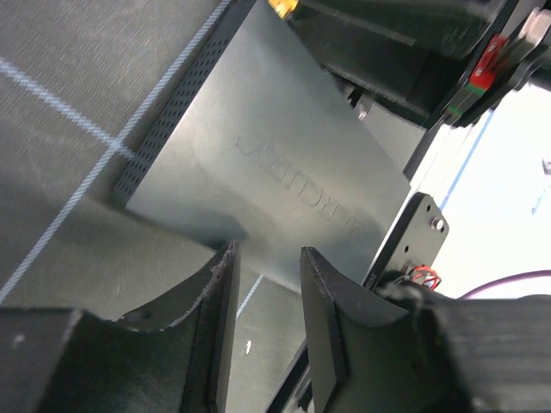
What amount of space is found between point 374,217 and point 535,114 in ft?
1.086

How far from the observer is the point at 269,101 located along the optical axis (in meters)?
0.146

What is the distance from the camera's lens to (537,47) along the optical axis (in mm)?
105

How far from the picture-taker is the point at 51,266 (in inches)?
5.22

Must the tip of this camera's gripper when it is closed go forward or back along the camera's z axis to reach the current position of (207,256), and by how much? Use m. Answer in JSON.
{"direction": "forward", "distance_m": 0.026}

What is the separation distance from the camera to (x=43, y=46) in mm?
115

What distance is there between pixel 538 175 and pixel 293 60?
1.552 feet

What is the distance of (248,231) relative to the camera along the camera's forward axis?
6.17 inches

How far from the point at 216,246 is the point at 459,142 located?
26.3cm

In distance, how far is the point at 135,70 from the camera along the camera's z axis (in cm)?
13.4

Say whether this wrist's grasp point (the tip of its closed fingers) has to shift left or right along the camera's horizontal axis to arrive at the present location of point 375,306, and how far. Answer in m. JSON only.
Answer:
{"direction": "right", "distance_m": 0.027}

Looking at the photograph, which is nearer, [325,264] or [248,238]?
[325,264]

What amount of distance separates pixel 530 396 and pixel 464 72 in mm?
124

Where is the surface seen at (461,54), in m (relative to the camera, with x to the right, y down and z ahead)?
(0.061, -0.050, 0.109)

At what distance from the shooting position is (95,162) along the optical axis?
0.437 feet

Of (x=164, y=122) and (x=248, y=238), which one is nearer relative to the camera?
(x=164, y=122)

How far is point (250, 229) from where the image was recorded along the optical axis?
15.7 cm

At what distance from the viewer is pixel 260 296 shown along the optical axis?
20.6 cm

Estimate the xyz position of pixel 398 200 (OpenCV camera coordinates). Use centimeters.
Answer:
(8.2, -0.5, 22.6)

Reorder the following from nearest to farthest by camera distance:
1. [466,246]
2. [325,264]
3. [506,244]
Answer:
1. [325,264]
2. [466,246]
3. [506,244]

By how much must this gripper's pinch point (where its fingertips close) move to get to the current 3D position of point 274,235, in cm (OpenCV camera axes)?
(0.2, -0.5, 1.8)

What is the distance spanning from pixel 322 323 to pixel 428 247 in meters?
0.244

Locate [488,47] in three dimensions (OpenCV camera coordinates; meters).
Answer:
(0.076, -0.057, 0.119)

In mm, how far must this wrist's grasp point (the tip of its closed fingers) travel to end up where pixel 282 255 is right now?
26

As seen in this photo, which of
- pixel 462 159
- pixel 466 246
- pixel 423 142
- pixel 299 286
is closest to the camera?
pixel 299 286

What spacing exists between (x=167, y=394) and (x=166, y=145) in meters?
0.086

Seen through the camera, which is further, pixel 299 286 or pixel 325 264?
pixel 299 286
